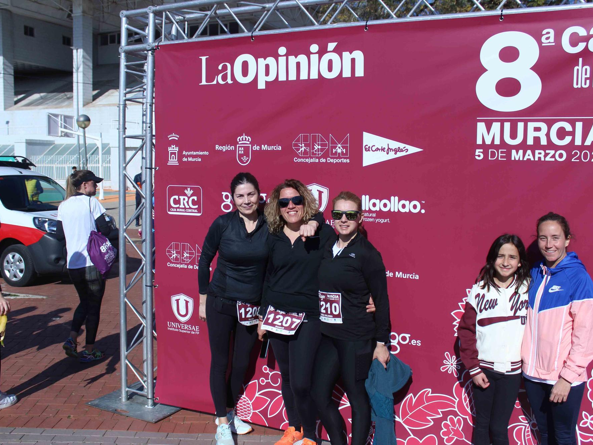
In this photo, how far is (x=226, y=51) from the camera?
4.35m

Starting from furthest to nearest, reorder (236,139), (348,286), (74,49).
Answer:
(74,49) > (236,139) > (348,286)

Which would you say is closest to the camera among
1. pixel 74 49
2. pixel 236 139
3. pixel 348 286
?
pixel 348 286

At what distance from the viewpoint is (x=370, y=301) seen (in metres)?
3.54

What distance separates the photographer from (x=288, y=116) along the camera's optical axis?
417 cm

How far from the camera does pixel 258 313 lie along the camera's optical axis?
3.93m

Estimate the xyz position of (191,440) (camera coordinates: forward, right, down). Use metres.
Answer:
(4.13, -0.81, 1.69)

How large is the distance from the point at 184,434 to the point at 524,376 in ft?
8.44

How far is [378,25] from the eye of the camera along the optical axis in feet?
12.5

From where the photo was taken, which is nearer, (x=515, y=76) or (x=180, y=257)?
(x=515, y=76)

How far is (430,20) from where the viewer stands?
3.66m

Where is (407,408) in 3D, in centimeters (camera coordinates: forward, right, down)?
(396, 82, 136)

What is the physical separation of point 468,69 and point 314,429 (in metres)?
2.74

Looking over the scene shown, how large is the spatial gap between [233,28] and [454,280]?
117ft

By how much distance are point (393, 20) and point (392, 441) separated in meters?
2.89

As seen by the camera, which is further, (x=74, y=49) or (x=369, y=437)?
(x=74, y=49)

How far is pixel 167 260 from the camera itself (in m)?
4.67

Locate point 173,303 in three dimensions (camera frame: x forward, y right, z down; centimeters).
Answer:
(468, -108, 71)

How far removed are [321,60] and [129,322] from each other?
477cm

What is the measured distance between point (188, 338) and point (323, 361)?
152 centimetres

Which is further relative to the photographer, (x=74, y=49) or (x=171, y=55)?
(x=74, y=49)

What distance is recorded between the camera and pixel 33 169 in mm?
31065

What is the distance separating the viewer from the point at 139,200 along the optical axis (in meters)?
4.93
